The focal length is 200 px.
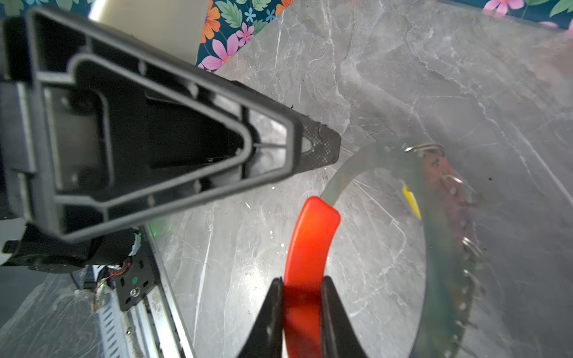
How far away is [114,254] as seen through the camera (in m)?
0.335

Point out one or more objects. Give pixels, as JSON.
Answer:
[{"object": "yellow key", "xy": [412, 200]}]

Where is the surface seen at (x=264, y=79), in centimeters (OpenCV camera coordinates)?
(-8.2, -20.0, 46.1)

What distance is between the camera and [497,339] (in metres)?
0.206

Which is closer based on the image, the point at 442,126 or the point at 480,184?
the point at 480,184

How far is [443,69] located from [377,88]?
10.9 centimetres

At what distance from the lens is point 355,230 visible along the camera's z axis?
0.284 metres

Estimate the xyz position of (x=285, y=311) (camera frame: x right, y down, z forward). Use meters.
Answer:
(-0.006, 0.053, 0.082)

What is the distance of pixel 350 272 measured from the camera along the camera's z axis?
0.870 feet

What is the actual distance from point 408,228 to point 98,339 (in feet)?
1.636

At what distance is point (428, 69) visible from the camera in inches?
13.92

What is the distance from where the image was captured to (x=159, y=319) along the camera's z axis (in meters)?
0.309

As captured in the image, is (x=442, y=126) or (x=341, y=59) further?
(x=341, y=59)

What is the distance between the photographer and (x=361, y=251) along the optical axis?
10.68 inches

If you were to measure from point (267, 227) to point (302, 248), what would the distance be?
0.249m

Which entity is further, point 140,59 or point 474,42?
point 474,42

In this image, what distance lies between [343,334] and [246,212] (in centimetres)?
29.8

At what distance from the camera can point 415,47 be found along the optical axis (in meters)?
0.379
